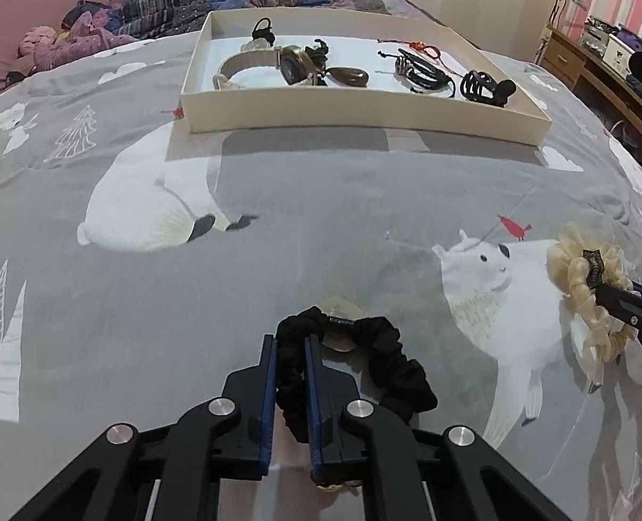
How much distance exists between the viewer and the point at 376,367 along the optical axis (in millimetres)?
138

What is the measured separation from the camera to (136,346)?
13.7 cm

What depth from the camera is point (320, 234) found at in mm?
185

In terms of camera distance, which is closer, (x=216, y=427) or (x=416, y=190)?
(x=216, y=427)

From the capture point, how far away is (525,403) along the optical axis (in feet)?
0.47

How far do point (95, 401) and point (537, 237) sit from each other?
297 mm

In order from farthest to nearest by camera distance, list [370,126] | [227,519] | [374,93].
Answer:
[370,126] → [374,93] → [227,519]

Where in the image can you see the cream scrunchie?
(577, 277)

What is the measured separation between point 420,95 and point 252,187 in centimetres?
14.2

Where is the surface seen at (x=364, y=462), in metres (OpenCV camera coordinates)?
(0.011, 0.044, 0.062)

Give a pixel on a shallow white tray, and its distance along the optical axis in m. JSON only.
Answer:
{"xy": [359, 112], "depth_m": 0.225}

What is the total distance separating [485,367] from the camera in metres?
0.15

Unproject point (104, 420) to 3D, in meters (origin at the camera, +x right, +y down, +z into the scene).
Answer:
(-0.099, 0.075, 0.115)

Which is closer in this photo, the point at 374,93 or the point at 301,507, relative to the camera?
the point at 301,507

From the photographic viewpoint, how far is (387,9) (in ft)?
3.92

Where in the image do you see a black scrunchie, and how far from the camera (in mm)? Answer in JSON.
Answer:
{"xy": [396, 372], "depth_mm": 132}

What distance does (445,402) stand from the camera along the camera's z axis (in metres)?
0.14

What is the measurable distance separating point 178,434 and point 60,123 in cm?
33.3

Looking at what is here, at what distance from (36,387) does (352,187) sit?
0.729 ft

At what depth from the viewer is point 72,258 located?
0.16 meters
